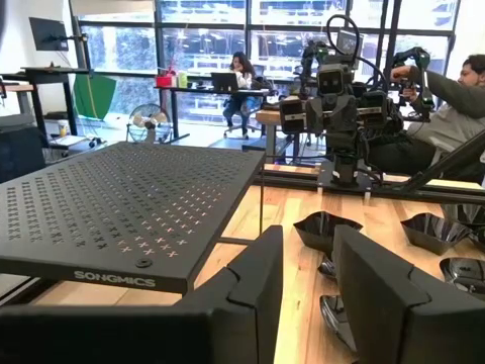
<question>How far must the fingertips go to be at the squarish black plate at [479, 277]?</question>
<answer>Approximately 42.8 cm.</answer>
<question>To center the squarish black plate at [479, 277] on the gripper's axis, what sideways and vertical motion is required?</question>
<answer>25.5 cm right; 21.0 cm down.</answer>
